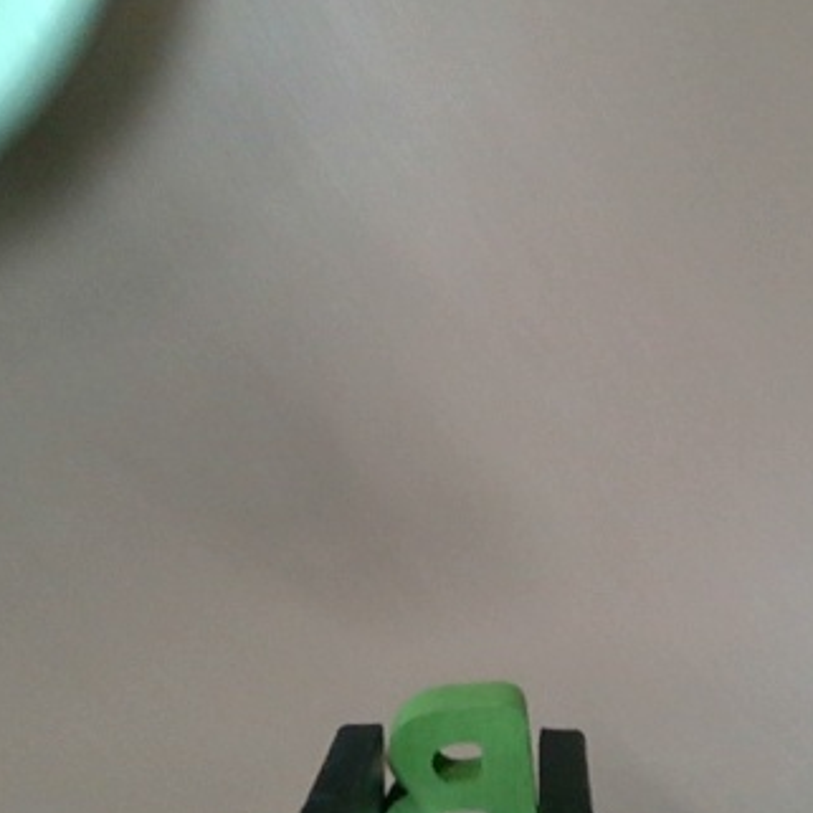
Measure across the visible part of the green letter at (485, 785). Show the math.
True size ≈ 1.9 cm
Edge pixels: (406, 790), (532, 783)
Size in the image = √((532 − 406)² + (790 − 783)²) = 126 px
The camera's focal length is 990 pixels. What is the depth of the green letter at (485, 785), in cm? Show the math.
Distance = focal length × true size ÷ size in the image = 990 × 1.9 ÷ 126 = 14.9 cm
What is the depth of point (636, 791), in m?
0.242
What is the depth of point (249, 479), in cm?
24.3
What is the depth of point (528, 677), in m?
0.242
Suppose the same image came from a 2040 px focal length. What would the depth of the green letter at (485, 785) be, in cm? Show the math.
Distance = focal length × true size ÷ size in the image = 2040 × 1.9 ÷ 126 = 30.8 cm
